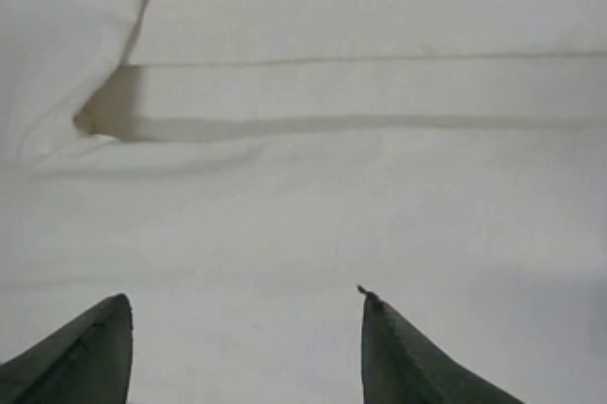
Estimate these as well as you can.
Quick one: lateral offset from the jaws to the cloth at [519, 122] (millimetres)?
right 78 mm
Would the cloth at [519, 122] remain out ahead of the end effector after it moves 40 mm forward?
yes
